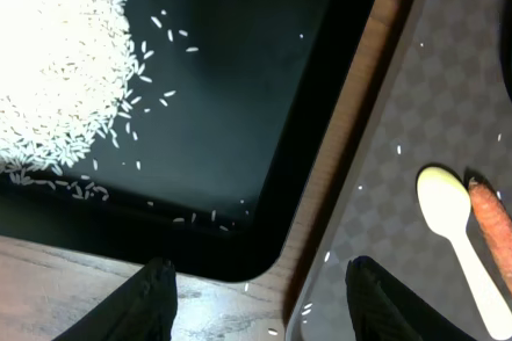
Operator: Along the gripper's pointing direction, would the black tray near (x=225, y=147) lie beyond a 7 cm advance?
Robot: yes
Operator: Sideways adjustment for the black tray? Report lengths in cm. A rough figure will do. Number only. Positive means right.
Robot: -2
